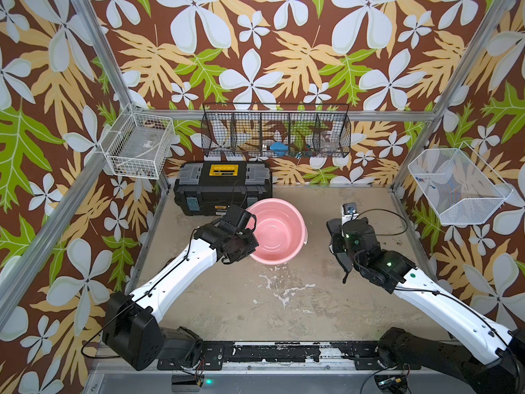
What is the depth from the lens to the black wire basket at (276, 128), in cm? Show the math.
Actual size ≈ 19.2 cm
Edges: (275, 153), (276, 104)
Size in the image = √((276 - 275)² + (153 - 104)²) = 49 px
Focal length ≈ 240 px
Distance = focal length × actual size / size in the image = 240 × 19.2 / 49 = 94.0 cm
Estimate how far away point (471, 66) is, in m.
0.80
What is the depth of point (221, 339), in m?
0.80
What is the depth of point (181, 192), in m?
0.98
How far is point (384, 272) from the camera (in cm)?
51.6
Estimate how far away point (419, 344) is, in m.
0.59
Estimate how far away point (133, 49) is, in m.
0.79
